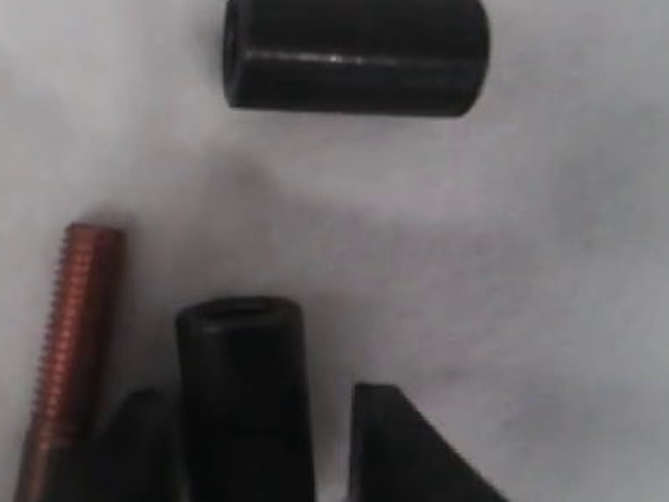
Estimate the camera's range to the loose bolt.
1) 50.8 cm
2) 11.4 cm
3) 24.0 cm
2)
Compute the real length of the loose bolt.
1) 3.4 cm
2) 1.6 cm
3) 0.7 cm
1)
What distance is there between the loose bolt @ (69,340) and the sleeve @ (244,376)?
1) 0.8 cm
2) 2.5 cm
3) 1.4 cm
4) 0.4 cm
2)
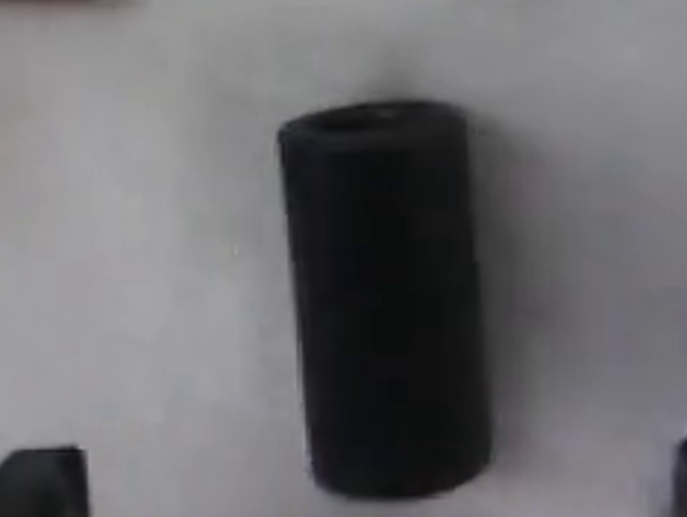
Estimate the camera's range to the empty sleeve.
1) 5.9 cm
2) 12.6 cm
2)
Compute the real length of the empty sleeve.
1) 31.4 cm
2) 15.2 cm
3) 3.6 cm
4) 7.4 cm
3)
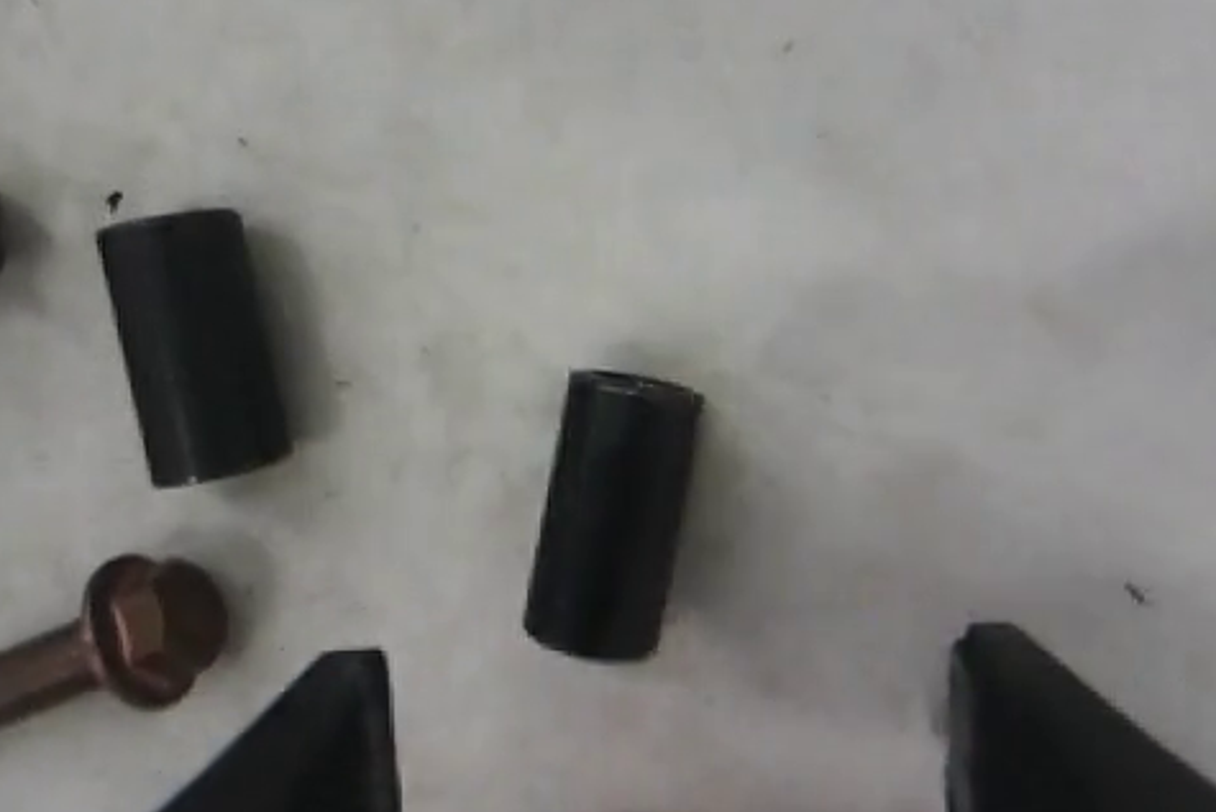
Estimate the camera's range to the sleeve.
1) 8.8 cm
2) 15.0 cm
2)
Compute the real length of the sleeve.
3.5 cm
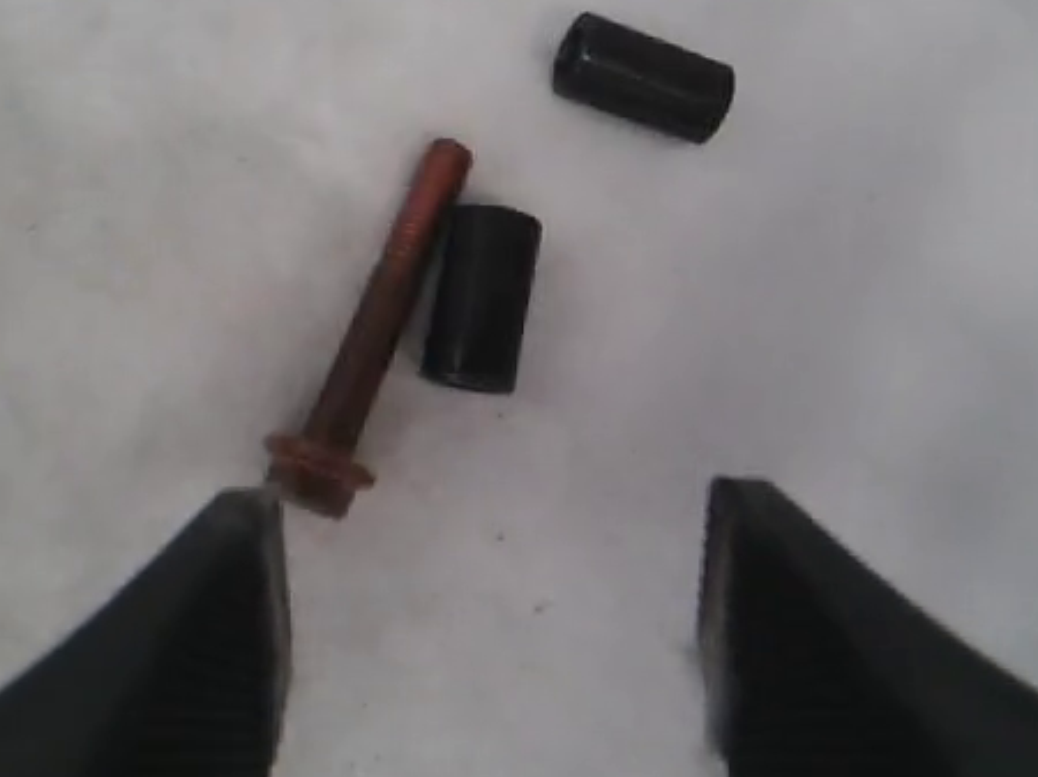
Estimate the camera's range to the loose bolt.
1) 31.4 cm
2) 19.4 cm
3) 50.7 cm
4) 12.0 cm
2)
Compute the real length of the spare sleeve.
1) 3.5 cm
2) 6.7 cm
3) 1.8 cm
1)
